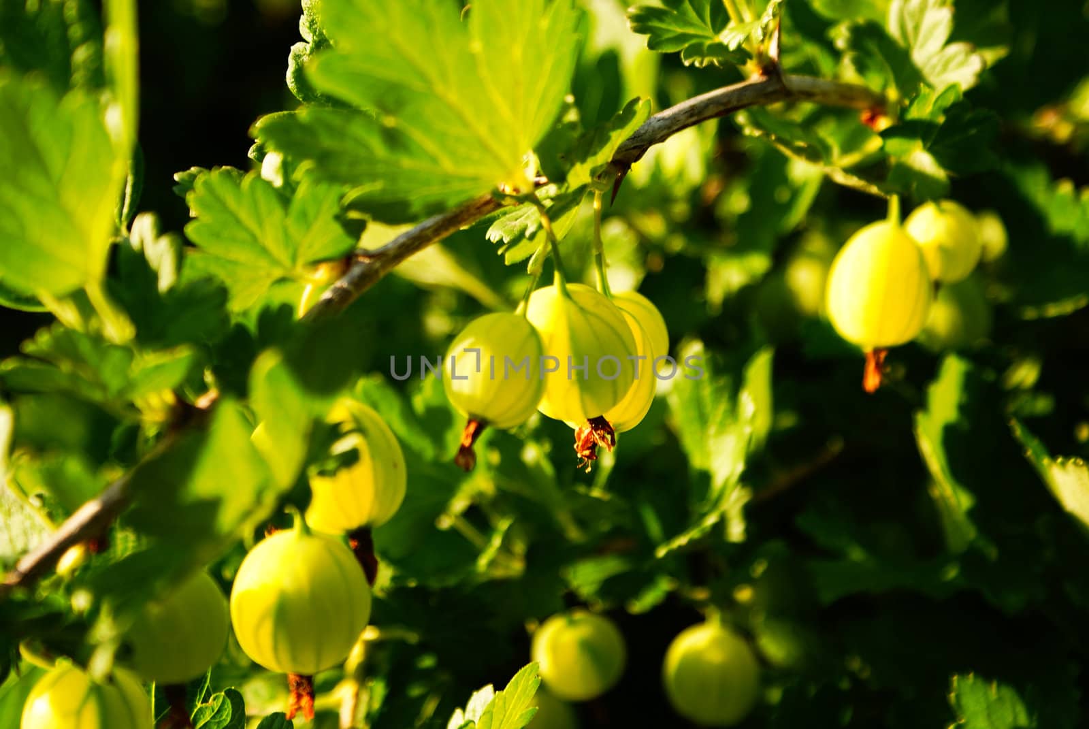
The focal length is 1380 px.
### Depth reading at the berry stem at <599, 246>?
A. 32.9 centimetres
B. 5.9 centimetres
C. 10.4 centimetres
D. 18.5 centimetres
D

### From this vantage point, how far off is the thin twig at <397, 253>?
A. 29.0 centimetres
B. 6.8 centimetres
C. 17.9 centimetres
D. 11.1 centimetres
C

### The green leaf at <718, 435> — depth?
A. 11.0 centimetres
B. 23.7 centimetres
B

### From the camera, how far is the gooseberry at <299, 605>?
A. 26.7 centimetres
B. 41.8 centimetres
C. 17.0 centimetres
D. 10.8 centimetres
C

### depth from camera for the point at <54, 180>
A. 9.8 centimetres
B. 14.5 centimetres
B

### How far into the scene is the point at <776, 484>, counting from the camera?
A. 12.2 centimetres
B. 2.5 centimetres
C. 5.6 centimetres
D. 26.8 centimetres
D

### Give the depth of the point at <588, 310> relative to the camera.
A. 119.4 centimetres
B. 33.4 centimetres
C. 63.1 centimetres
D. 17.6 centimetres
D

